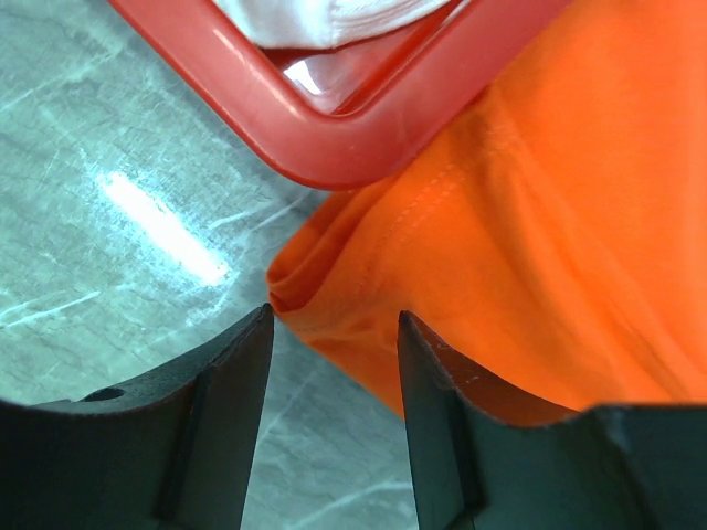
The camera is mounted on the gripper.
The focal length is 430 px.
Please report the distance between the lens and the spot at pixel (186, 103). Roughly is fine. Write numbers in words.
fifteen centimetres

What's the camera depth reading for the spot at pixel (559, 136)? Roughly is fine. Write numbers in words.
sixteen centimetres

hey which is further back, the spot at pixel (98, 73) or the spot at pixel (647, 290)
the spot at pixel (647, 290)

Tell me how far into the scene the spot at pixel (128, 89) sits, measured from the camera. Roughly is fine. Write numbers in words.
fifteen centimetres

